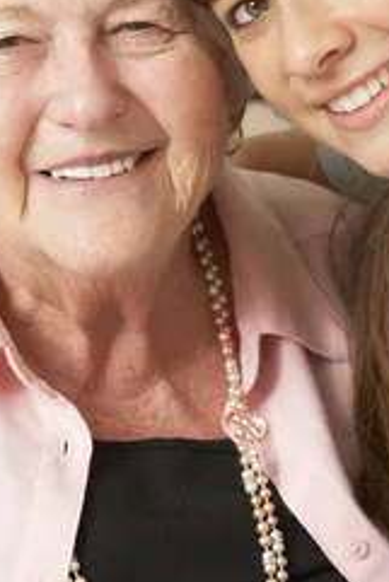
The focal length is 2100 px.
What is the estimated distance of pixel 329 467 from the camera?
1.65 meters

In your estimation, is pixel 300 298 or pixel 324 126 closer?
pixel 324 126

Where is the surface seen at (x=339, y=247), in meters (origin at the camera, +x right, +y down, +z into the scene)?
(0.13, -0.04, 1.84)

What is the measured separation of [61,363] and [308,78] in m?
0.36

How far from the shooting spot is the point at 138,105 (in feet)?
5.26

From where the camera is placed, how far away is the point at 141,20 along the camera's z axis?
62.4 inches

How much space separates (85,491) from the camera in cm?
159

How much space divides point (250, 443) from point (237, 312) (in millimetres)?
127

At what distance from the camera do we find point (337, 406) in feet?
5.72

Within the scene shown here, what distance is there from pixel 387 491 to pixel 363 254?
0.23m

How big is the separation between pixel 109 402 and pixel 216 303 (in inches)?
5.6

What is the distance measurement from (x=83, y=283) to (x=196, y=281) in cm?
17

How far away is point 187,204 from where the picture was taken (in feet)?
5.37

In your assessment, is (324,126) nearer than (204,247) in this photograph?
Yes

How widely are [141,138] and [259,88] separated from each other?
12 cm

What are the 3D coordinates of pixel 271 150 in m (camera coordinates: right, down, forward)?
(0.07, -0.13, 2.01)

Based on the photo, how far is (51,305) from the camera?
5.59 ft

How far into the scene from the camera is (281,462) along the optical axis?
1658mm

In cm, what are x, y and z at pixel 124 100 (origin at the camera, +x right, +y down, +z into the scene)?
(-5, -14, 159)

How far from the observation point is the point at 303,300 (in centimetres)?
178
